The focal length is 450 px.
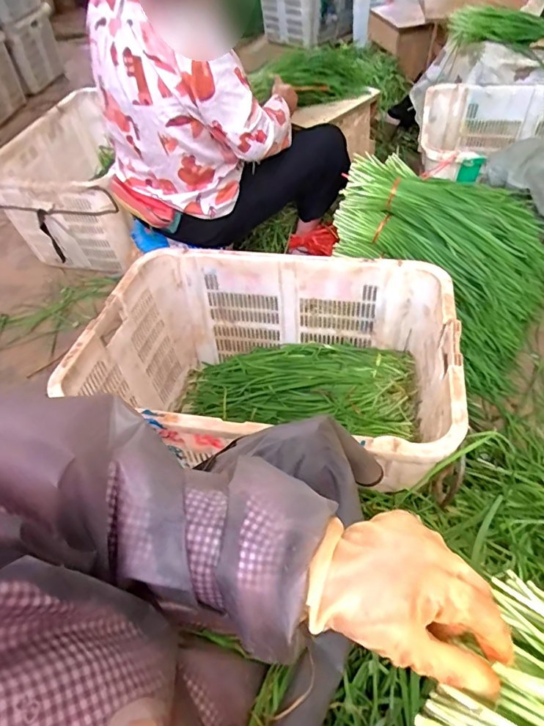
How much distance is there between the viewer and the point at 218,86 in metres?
0.883

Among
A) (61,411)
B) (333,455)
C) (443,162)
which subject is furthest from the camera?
(443,162)

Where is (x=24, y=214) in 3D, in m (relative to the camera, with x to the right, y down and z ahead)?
(-0.761, -0.457, 1.387)

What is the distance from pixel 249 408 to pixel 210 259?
1.184ft

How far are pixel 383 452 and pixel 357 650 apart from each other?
0.241m

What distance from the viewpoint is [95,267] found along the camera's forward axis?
1.537m

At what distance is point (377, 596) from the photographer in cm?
27.7

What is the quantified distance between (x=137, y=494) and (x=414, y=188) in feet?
3.132

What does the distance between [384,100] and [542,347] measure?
1.342 m

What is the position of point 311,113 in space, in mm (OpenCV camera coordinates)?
(118, -751, 1357)

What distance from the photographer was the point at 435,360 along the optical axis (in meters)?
0.881

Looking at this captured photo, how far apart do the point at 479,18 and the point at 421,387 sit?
50.16 inches

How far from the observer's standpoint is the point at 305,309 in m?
1.068

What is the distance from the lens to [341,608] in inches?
11.22

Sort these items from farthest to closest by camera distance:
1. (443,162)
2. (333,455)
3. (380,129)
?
(380,129) > (443,162) > (333,455)

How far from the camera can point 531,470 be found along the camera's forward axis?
0.927 metres

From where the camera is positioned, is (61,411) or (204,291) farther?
(204,291)

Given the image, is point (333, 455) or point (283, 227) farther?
point (283, 227)

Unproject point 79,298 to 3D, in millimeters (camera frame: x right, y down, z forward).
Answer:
(-624, -210, 1463)

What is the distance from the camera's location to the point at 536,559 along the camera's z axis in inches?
25.10

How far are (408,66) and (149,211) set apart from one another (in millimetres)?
1701

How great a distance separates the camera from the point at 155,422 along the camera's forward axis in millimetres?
695

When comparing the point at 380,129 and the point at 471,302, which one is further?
the point at 380,129
